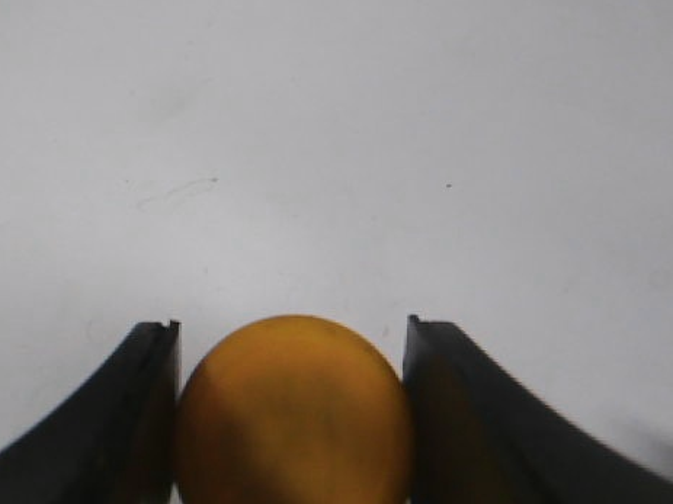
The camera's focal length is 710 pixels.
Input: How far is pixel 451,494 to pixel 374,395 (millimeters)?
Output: I'd say 18 millimeters.
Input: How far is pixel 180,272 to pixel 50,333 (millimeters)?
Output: I'd say 39 millimeters.
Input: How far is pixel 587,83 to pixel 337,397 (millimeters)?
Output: I'd say 158 millimeters.
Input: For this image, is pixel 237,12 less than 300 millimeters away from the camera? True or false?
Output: True
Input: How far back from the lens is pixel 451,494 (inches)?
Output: Around 4.0 inches.
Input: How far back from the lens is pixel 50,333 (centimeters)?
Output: Roughly 19.2 centimeters.
